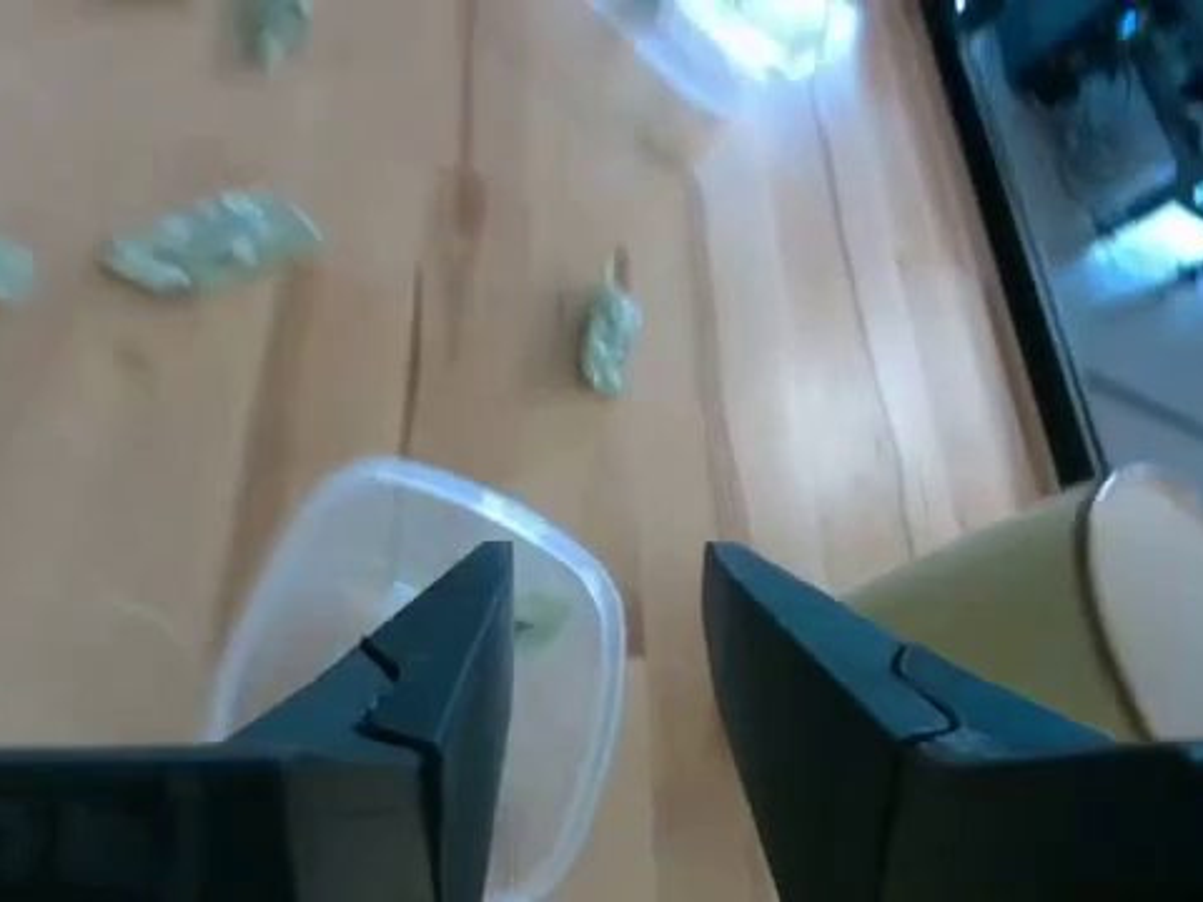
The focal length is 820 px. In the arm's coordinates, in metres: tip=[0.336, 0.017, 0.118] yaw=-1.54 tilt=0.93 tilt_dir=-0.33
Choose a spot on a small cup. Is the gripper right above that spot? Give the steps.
Small cup: pixel (334, 582)
Where the gripper would land: (372, 730)
Gap right in the picture ≈ -0.016 m
Gap up in the picture ≈ 0.035 m
Picture right, in the arm's axes = (cos(yaw), sin(yaw)) = (cos(-1.54), sin(-1.54)) = (0.031, -1.000)
Picture up, in the arm's axes = (-sin(yaw), cos(yaw)) = (1.000, 0.031)
Move = gap right · picture right + gap up · picture up = -0.016 · (0.031, -1.000) + 0.035 · (1.000, 0.031) = (0.035, 0.017) m
Target = tip + move = (0.336, 0.017) + (0.035, 0.017) = (0.371, 0.034) m
Distance to move = √(0.035² + 0.017²) = 0.039 m
Lined up (within 0.02 m)? 0.039 ≥ 0.02, so no
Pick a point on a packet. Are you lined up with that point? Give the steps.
Packet: pixel (542, 617)
Where the gripper would land: (372, 730)
Gap right in the picture ≈ 0.030 m
Gap up in the picture ≈ 0.023 m
Picture right, in the arm's axes = (cos(yaw), sin(yaw)) = (cos(-1.54), sin(-1.54)) = (0.031, -1.000)
Picture up, in the arm's axes = (-sin(yaw), cos(yaw)) = (1.000, 0.031)
Move = gap right · picture right + gap up · picture up = 0.030 · (0.031, -1.000) + 0.023 · (1.000, 0.031) = (0.024, -0.029) m
Target = tip + move = (0.336, 0.017) + (0.024, -0.029) = (0.360, -0.012) m
Distance to move = √(0.024² + (-0.029)²) = 0.038 m
Lined up (within 0.02 m)? 0.038 ≥ 0.02, so no
